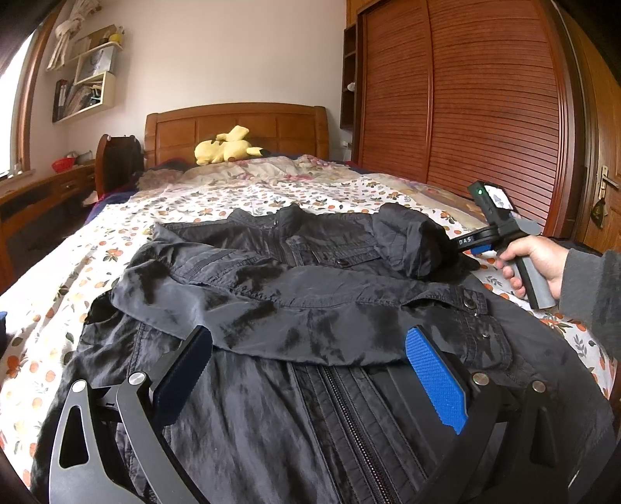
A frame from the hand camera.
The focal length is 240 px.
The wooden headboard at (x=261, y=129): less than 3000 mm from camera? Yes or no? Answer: yes
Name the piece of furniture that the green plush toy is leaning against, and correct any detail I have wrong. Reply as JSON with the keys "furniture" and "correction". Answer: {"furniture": "headboard", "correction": "The plush toy is yellow, not green."}
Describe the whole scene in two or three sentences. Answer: A dark jacket is spread out on a bed with patterned bedding in a bedroom with wooden furniture. Black gripper jaws reach in from the bottom edge, and a hand on the right holds a dark handheld device against the garment. A shelf hangs on the wall at the left, and a large closet stands at the right.
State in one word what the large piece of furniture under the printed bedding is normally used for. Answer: Sleeping
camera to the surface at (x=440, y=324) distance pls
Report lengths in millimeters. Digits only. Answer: 191
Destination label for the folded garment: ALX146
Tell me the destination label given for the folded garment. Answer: It's ALX146.
